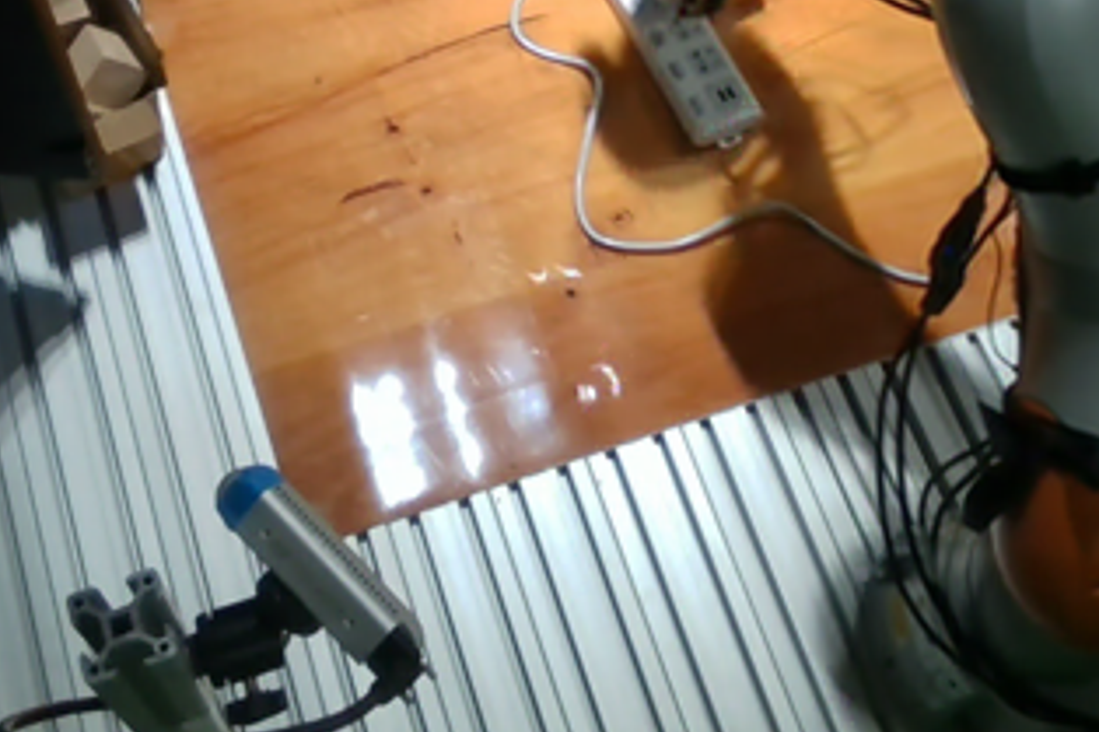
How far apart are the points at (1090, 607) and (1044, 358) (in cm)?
15.1
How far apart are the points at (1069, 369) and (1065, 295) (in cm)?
4.5
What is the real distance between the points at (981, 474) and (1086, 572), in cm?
9.2
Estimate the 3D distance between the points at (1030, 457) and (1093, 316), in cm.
10.0
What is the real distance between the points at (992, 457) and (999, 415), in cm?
2.7
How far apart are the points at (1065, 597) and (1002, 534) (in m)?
0.051
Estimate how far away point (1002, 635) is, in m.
1.003
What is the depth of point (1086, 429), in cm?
94.0
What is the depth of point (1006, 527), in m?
0.980
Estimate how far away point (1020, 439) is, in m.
0.976
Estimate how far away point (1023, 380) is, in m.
0.981
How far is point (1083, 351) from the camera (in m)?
0.939
